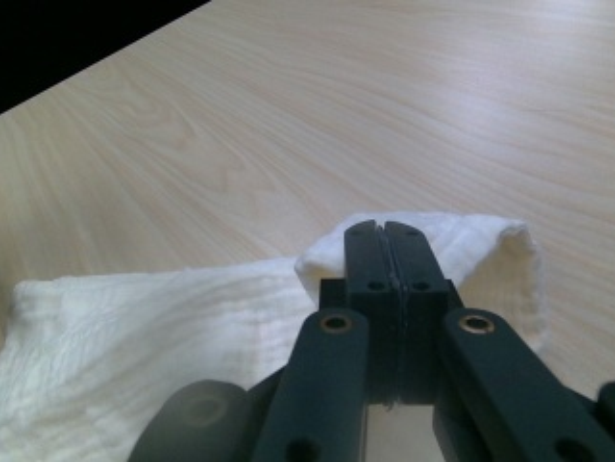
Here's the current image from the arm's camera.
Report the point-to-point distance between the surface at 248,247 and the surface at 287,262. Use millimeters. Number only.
46

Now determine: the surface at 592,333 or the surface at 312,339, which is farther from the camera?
surface at 592,333

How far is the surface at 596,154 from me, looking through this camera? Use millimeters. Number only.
211

